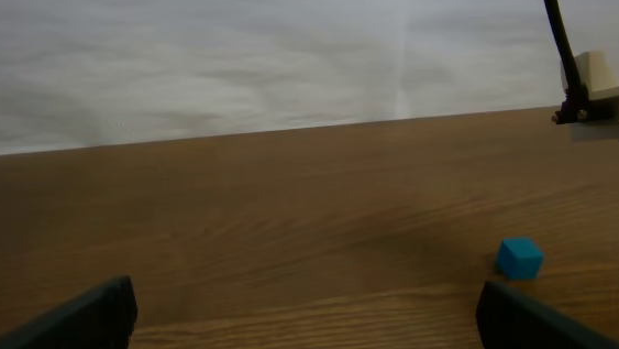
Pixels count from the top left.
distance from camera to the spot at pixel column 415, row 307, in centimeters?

30.3

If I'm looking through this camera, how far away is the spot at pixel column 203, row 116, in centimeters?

60.7

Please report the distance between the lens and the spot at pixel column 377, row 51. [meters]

0.598

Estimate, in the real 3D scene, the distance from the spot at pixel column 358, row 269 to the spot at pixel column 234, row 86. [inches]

15.1

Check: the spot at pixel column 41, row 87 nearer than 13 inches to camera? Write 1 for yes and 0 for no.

0

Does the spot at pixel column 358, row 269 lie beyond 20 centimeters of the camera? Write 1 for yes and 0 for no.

1

